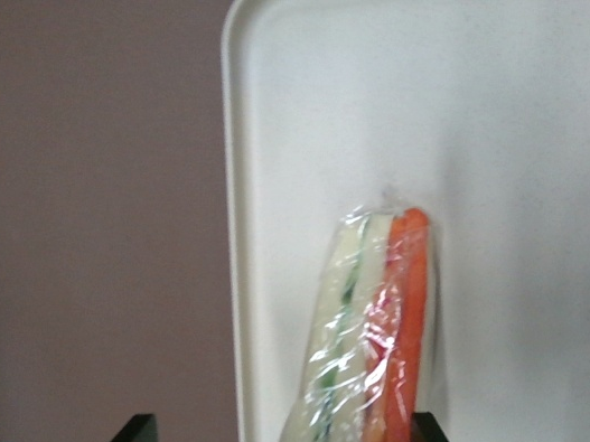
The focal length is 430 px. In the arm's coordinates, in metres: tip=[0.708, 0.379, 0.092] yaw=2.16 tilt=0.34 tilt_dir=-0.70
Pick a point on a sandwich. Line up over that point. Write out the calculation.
Sandwich: at (361, 370)
Spot straight below the gripper: (304, 394)
Error right in the picture ≈ 0.021 m
Error up in the picture ≈ 0.010 m
Picture right, in the arm's axes = (cos(yaw), sin(yaw)) = (cos(2.16), sin(2.16)) = (-0.556, 0.831)
Picture up, in the arm's axes = (-sin(yaw), cos(yaw)) = (-0.831, -0.556)
Move = error right × picture right + error up × picture up = 0.021 × (-0.556, 0.831) + 0.010 × (-0.831, -0.556) = (-0.020, 0.012) m
New position = tip + move = (0.708, 0.379) + (-0.020, 0.012) = (0.688, 0.391) m
Length of the move = √((-0.020)² + 0.012²) = 0.023 m
Lined up to begin with (within 0.02 m)? 0.023 ≥ 0.02, so no
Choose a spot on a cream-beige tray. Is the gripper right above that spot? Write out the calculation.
Cream-beige tray: at (512, 169)
Spot straight below the gripper: (304, 394)
Error right in the picture ≈ 0.076 m
Error up in the picture ≈ 0.085 m
Picture right, in the arm's axes = (cos(yaw), sin(yaw)) = (cos(2.16), sin(2.16)) = (-0.556, 0.831)
Picture up, in the arm's axes = (-sin(yaw), cos(yaw)) = (-0.831, -0.556)
Move = error right × picture right + error up × picture up = 0.076 × (-0.556, 0.831) + 0.085 × (-0.831, -0.556) = (-0.113, 0.016) m
New position = tip + move = (0.708, 0.379) + (-0.113, 0.016) = (0.595, 0.395) m
Length of the move = √((-0.113)² + 0.016²) = 0.114 m
Lined up (within 0.02 m)? 0.114 ≥ 0.02, so no
